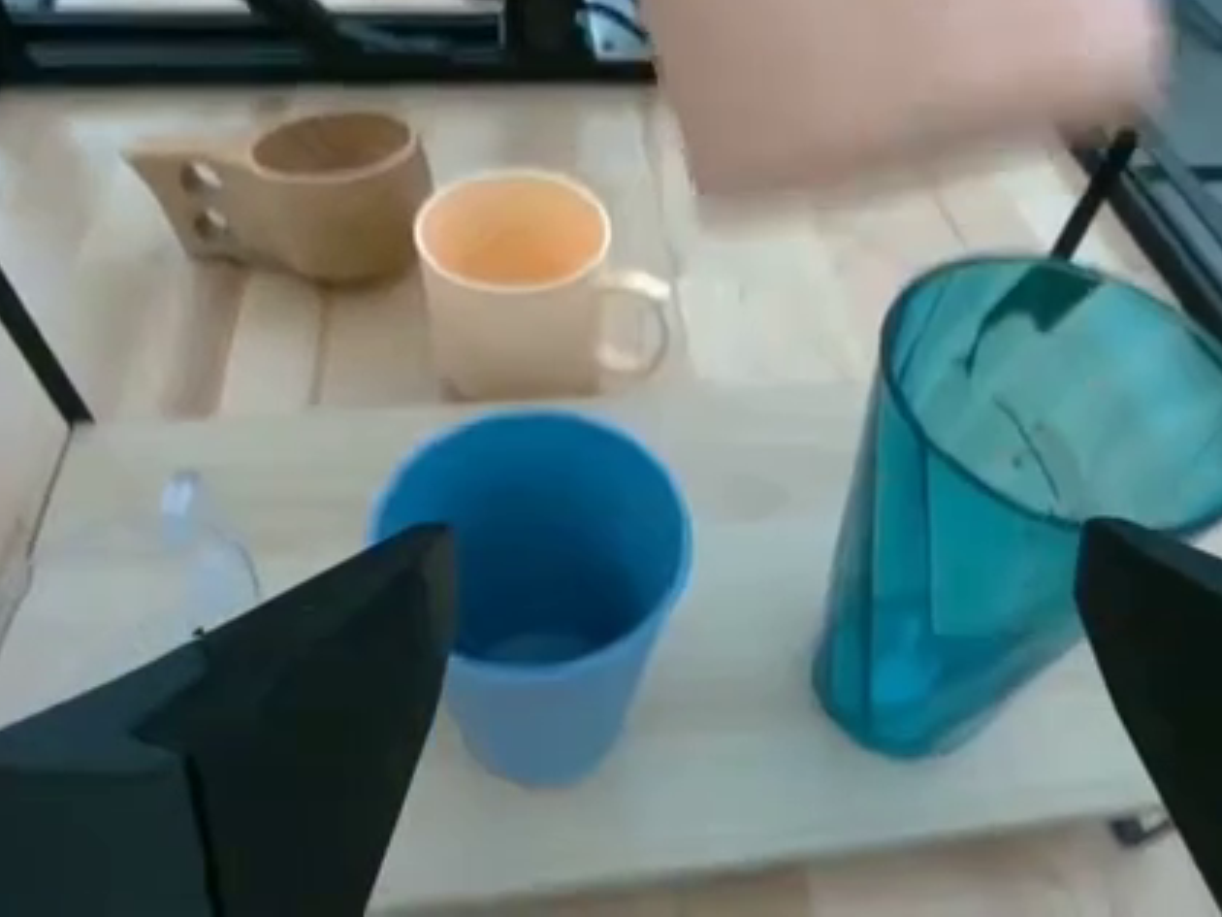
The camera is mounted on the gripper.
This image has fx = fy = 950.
Q: From this photo, how wide is the tan mug located at (298, 199)?
A: ~7.8 centimetres.
Q: Range to the tan mug located at (298, 199)?
A: ~46.3 centimetres.
Q: Depth-wise, the blue cup located at (557, 499) or the pale handle located at (627, 280): which comes first?
A: The blue cup.
Q: How far is the teal tumbler from me, looking through this camera?
A: ~26.2 centimetres.
